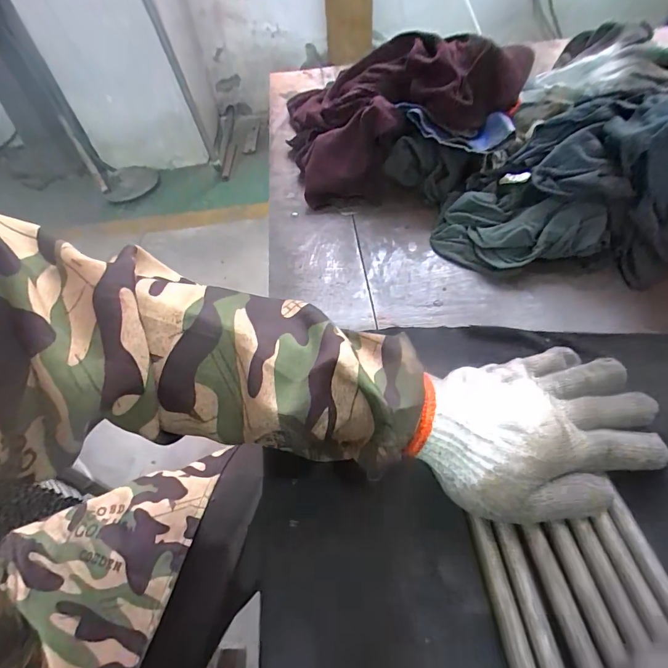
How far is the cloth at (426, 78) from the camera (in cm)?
53.9
